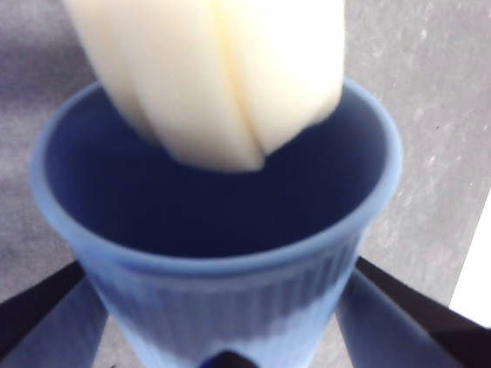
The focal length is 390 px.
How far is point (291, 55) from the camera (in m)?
0.087
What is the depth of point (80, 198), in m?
0.099
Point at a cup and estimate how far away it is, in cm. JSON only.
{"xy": [207, 263], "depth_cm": 6.5}
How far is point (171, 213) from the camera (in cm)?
14.1
